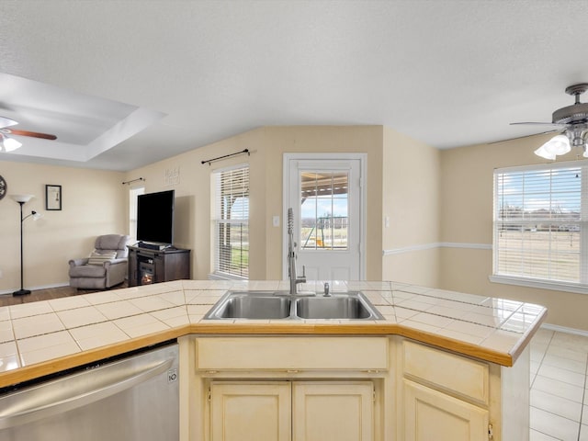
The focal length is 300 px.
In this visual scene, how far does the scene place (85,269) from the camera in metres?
5.18

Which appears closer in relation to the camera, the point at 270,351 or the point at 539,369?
the point at 270,351

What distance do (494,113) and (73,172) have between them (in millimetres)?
7008

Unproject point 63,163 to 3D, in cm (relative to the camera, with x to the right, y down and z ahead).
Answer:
(-421, -105, 544)

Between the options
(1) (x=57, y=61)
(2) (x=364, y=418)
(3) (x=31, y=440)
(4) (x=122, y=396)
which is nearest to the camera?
(3) (x=31, y=440)

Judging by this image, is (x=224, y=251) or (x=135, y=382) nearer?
(x=135, y=382)

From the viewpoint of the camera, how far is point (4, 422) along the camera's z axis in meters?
0.82

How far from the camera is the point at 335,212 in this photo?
3.34m

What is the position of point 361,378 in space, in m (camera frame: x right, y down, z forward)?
(0.29, 0.67, 1.25)

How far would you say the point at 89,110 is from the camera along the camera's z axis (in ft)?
10.9

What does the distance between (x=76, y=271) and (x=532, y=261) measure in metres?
6.95

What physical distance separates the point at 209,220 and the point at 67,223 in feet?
12.1

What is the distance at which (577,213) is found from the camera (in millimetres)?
3402

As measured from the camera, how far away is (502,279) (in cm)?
391

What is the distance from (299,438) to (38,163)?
262 inches

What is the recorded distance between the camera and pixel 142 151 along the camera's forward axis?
14.7 ft

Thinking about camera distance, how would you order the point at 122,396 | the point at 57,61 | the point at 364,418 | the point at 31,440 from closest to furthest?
the point at 31,440 → the point at 122,396 → the point at 364,418 → the point at 57,61

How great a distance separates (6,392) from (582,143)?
3659 mm

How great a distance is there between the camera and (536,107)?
9.08 feet

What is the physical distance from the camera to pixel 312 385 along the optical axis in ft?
4.06

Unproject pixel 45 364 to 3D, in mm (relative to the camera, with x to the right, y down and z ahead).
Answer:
(-747, 432, 894)

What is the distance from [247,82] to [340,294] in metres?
1.71
